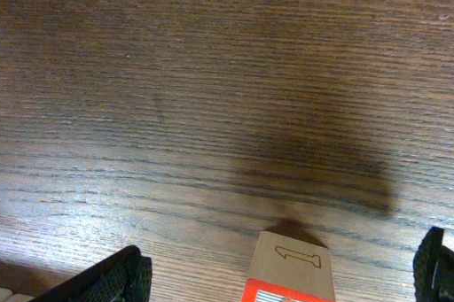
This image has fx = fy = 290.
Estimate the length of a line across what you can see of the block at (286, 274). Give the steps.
Actual size ≈ 3.1 cm
Opposite edges: (247, 274), (332, 274)
Apparent size = 332 - 247 = 85 px
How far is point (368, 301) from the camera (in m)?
0.126
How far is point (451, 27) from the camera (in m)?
0.093
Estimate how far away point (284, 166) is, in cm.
11.3
